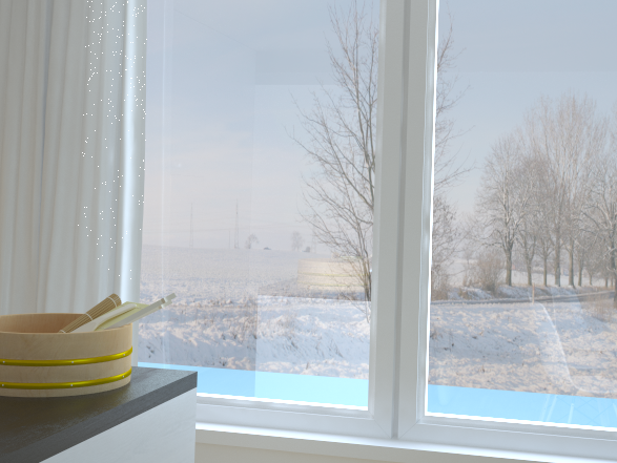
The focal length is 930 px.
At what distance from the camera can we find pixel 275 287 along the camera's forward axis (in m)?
3.53

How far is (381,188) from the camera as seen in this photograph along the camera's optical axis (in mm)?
3375

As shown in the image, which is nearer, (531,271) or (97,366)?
(97,366)

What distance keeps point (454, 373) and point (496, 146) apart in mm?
827

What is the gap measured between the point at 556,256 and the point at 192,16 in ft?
5.41

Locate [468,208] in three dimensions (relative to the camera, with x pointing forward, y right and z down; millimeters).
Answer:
(3323, 574, -83)

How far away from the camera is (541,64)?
3240 millimetres

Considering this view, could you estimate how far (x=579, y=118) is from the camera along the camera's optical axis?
126 inches

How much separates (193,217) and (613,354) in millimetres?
1620

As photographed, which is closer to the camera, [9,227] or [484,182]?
[484,182]

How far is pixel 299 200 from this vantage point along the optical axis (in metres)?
3.49

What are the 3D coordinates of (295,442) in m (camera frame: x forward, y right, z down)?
(3.37, -0.04, 0.75)

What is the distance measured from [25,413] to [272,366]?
169 centimetres

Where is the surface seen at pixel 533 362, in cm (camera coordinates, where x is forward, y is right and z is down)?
(327, 79, 46)

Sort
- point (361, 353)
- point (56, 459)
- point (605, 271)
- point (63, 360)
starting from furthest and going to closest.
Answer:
point (361, 353), point (605, 271), point (63, 360), point (56, 459)

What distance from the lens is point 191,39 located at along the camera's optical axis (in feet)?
11.8

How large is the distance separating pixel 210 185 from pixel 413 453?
4.09 feet

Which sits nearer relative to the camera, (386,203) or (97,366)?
(97,366)

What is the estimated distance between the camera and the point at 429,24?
10.9 feet

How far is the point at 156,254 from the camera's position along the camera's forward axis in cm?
366

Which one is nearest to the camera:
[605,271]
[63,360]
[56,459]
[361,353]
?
[56,459]

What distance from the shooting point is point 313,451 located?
335 centimetres

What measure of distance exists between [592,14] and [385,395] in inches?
60.7
